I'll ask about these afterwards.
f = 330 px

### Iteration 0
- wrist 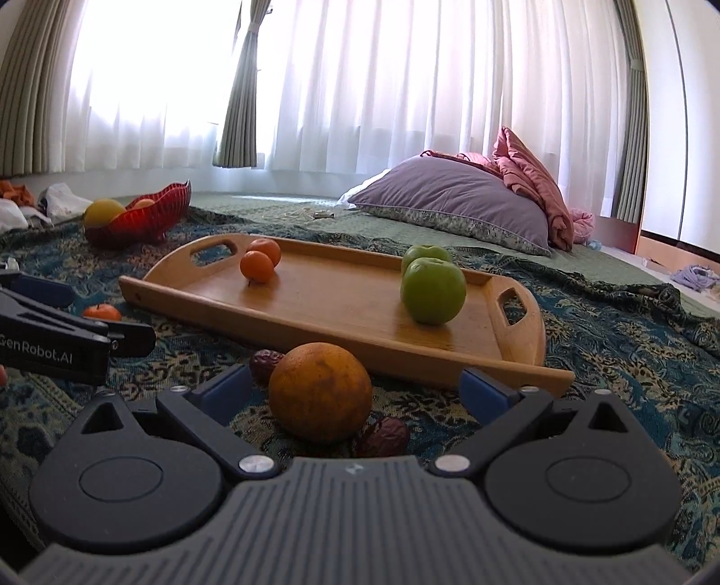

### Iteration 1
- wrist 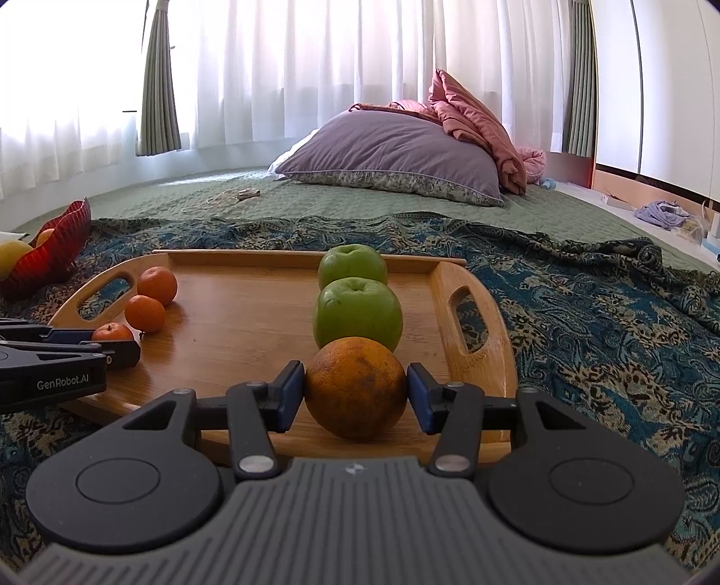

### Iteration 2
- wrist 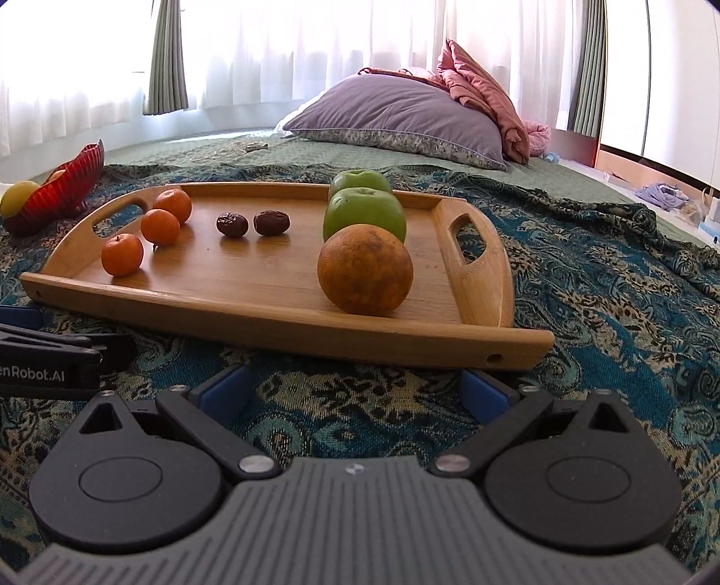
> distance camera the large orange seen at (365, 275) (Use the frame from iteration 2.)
16.1 centimeters
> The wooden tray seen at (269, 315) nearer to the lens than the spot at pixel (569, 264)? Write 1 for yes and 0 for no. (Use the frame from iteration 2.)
1
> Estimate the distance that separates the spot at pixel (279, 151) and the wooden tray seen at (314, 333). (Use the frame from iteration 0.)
180.4 centimeters
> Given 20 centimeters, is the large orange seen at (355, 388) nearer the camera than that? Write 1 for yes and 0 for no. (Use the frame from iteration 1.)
1
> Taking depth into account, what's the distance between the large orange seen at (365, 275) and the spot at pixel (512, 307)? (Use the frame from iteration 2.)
8.2 centimeters
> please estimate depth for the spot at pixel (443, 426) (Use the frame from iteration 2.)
13.3 centimeters
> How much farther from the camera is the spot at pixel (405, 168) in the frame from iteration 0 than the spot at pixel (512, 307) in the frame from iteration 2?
94.4 centimeters
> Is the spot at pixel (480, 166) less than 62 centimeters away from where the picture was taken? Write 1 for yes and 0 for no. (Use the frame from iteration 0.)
0
